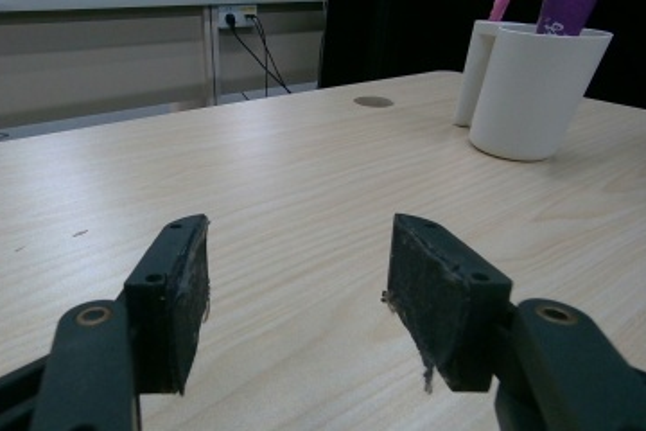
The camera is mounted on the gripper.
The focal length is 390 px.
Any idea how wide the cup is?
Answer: About 104 millimetres, judging by the image.
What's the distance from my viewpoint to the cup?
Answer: It's about 289 millimetres away.
